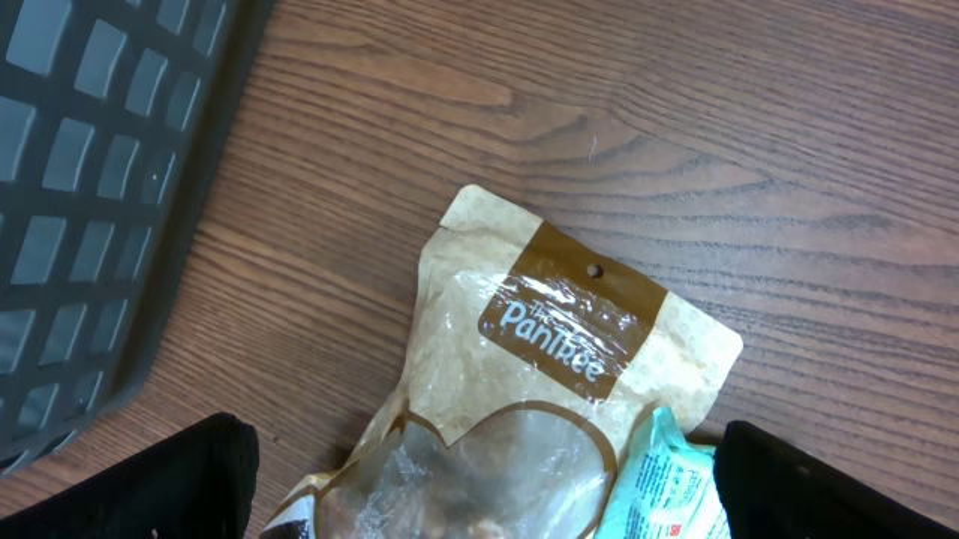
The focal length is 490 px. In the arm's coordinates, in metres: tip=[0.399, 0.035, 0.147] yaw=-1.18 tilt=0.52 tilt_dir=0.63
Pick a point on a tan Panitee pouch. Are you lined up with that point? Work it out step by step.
Tan Panitee pouch: at (558, 345)
Spot straight below the gripper: (516, 357)
Error right in the picture ≈ 0.019 m
Error up in the picture ≈ 0.005 m
Picture right, in the arm's axes = (cos(yaw), sin(yaw)) = (cos(-1.18), sin(-1.18)) = (0.381, -0.925)
Picture up, in the arm's axes = (-sin(yaw), cos(yaw)) = (0.925, 0.381)
Move = error right · picture right + error up · picture up = 0.019 · (0.381, -0.925) + 0.005 · (0.925, 0.381) = (0.012, -0.016) m
Target = tip + move = (0.399, 0.035) + (0.012, -0.016) = (0.411, 0.019) m
Length of the move = √(0.012² + (-0.016)²) = 0.02000 m
Lined up (within 0.02 m)? 0.02000 ≥ 0.02, so no
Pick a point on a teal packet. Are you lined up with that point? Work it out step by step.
Teal packet: at (664, 503)
Spot straight below the gripper: (516, 357)
Error right in the picture ≈ 0.064 m
Error up in the picture ≈ -0.060 m
Picture right, in the arm's axes = (cos(yaw), sin(yaw)) = (cos(-1.18), sin(-1.18)) = (0.381, -0.925)
Picture up, in the arm's axes = (-sin(yaw), cos(yaw)) = (0.925, 0.381)
Move = error right · picture right + error up · picture up = 0.064 · (0.381, -0.925) + (-0.060) · (0.925, 0.381) = (-0.031, -0.082) m
Target = tip + move = (0.399, 0.035) + (-0.031, -0.082) = (0.368, -0.047) m
Length of the move = √((-0.031)² + (-0.082)²) = 0.088 m
Lined up (within 0.02 m)? 0.088 ≥ 0.02, so no
